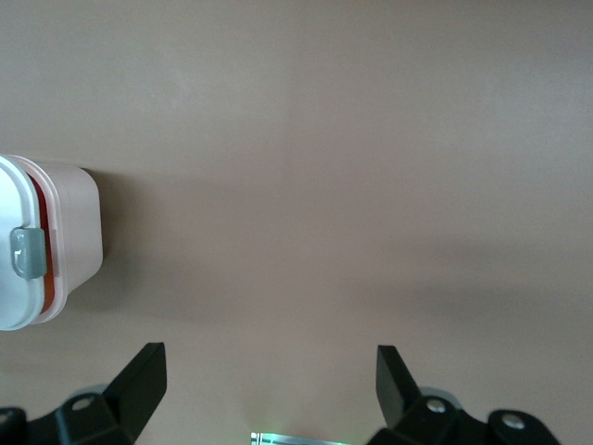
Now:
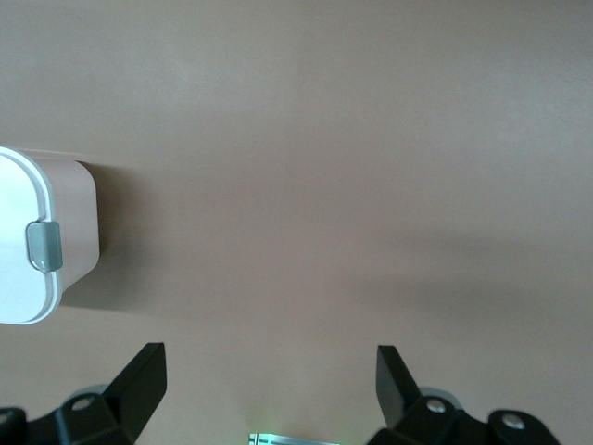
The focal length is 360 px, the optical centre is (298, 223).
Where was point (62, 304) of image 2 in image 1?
[65, 307]
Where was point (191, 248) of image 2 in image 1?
[191, 251]
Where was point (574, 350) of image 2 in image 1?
[570, 345]
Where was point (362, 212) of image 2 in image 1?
[358, 212]
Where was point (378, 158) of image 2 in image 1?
[371, 159]
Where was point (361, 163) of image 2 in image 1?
[355, 165]
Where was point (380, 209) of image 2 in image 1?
[375, 209]
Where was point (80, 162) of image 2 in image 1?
[83, 169]
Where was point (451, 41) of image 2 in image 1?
[439, 45]
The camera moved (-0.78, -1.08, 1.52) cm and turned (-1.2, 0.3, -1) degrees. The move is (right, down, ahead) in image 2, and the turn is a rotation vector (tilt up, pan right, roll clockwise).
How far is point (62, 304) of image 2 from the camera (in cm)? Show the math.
Match in image 1: (65, 307)
Lens distortion: small
Without the rotation = (65, 307) rotated by (1.2, -0.3, 1) degrees = (62, 295)
Parallax in y = 295 - 304 = -9 px, too small to triangulate
Depth by eye ≈ 64.1 cm
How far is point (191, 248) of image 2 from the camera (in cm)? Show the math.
Match in image 1: (191, 251)
Lens distortion: small
Without the rotation = (191, 251) rotated by (1.2, -0.3, 1) degrees = (189, 242)
Parallax in y = 242 - 248 = -6 px, too small to triangulate
Depth by eye ≈ 60.0 cm
